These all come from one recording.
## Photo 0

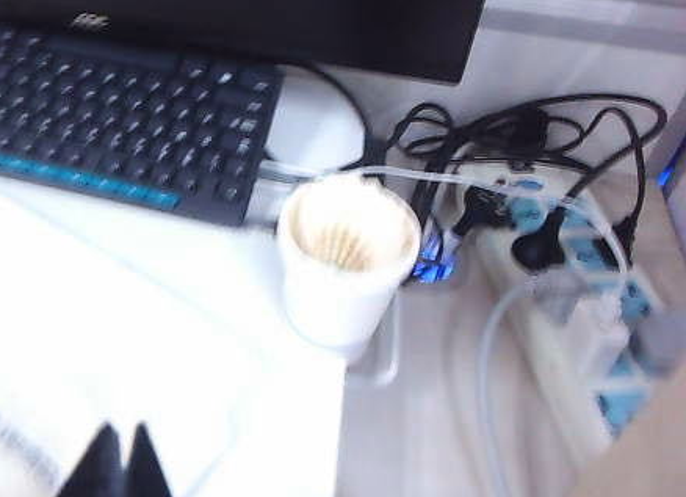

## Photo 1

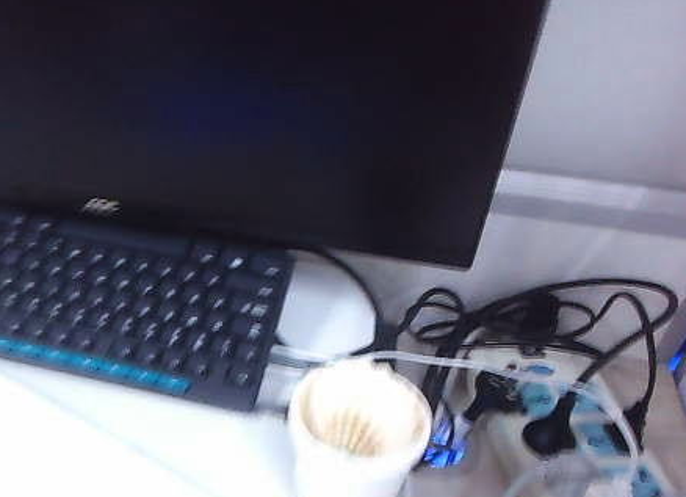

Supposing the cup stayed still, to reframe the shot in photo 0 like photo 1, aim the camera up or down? up
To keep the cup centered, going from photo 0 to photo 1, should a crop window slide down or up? down
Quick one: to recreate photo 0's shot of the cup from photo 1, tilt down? yes
